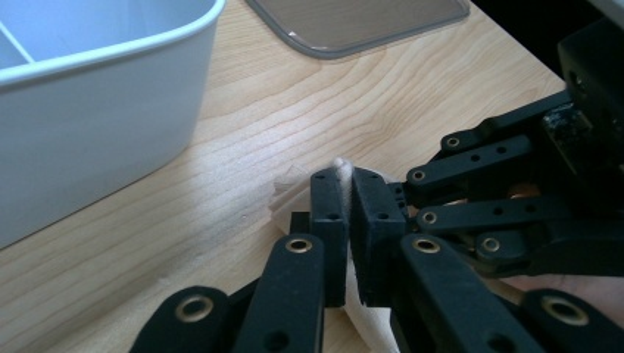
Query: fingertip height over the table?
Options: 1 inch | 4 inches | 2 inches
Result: 2 inches
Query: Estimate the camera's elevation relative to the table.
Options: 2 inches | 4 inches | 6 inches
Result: 6 inches
